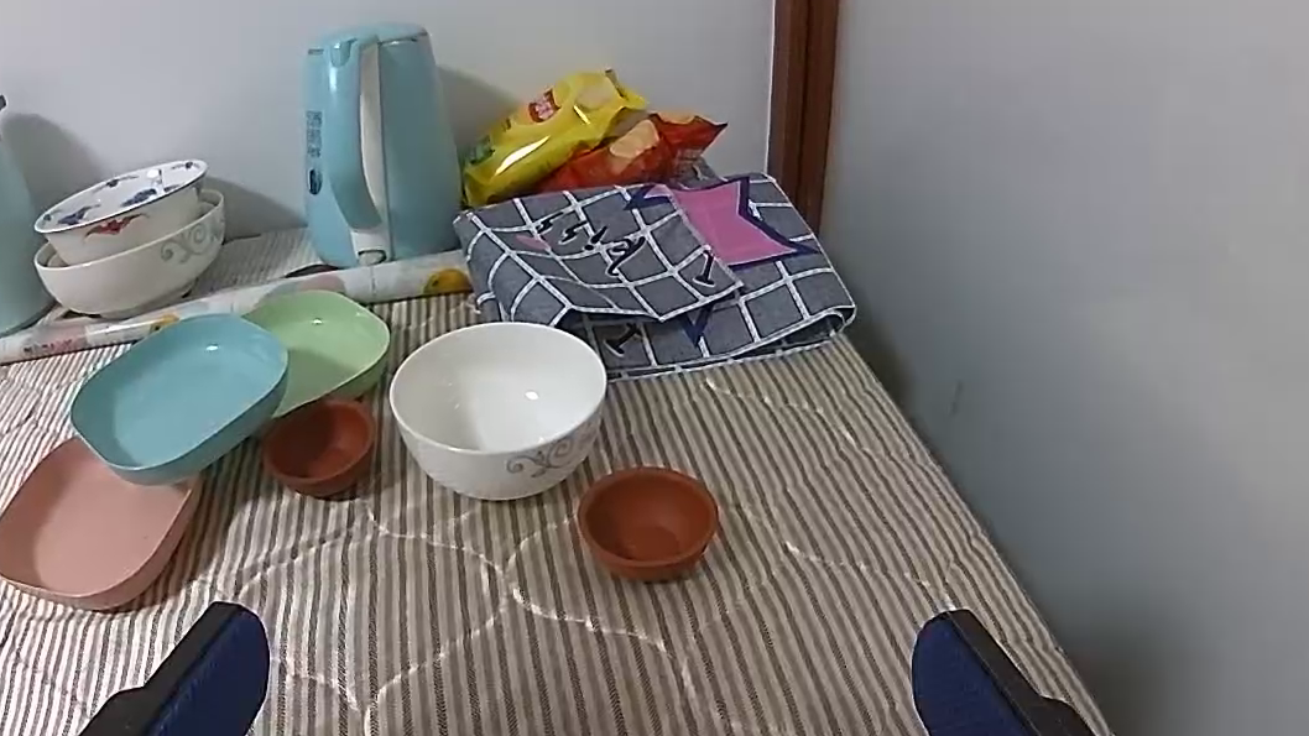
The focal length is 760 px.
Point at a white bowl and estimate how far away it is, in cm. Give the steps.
Pixel: (496, 407)
Edge pixels: (391, 410), (600, 410)
Size in pixels = 600 - 391 = 209 px
Real size: about 11.7 cm
Distance = focal length * real size / size in pixels = 760 * 11.7 / 209 = 42.5 cm
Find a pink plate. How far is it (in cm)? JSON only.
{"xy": [83, 536], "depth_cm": 39.7}
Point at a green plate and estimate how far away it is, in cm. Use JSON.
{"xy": [338, 346], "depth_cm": 54.9}
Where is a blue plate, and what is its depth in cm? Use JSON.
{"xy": [193, 391], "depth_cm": 45.4}
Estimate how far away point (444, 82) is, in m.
0.699
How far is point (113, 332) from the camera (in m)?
0.559
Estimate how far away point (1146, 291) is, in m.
0.374
